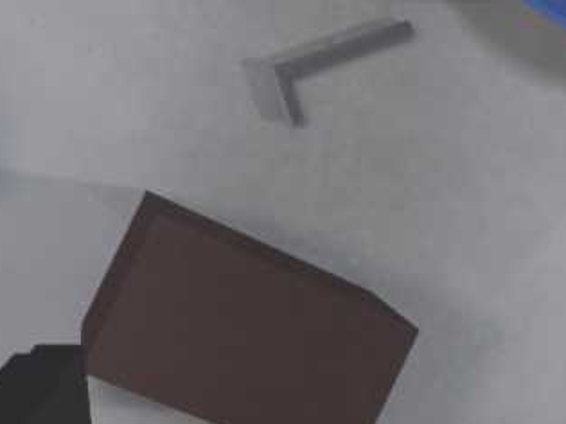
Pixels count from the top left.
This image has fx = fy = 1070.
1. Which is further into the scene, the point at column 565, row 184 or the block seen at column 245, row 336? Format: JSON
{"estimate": "point at column 565, row 184"}
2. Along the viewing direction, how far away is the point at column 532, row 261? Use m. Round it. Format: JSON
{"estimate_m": 0.40}
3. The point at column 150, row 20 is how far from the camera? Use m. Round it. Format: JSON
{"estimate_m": 0.37}
